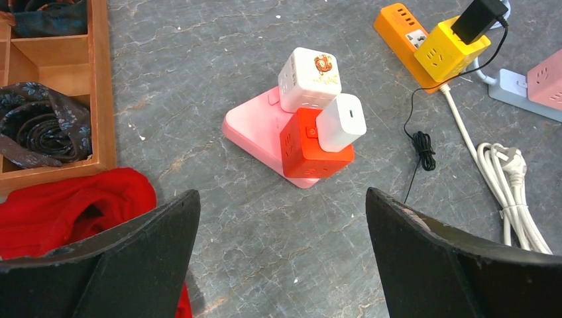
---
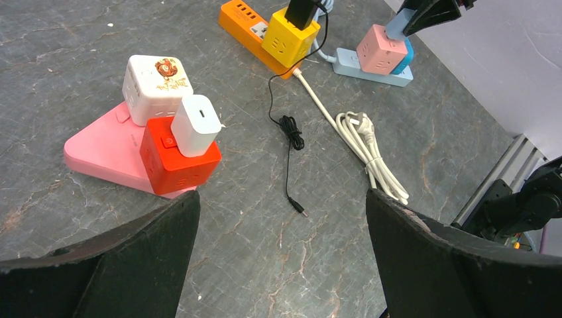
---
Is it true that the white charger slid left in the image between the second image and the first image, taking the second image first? no
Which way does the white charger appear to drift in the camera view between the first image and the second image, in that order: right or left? left
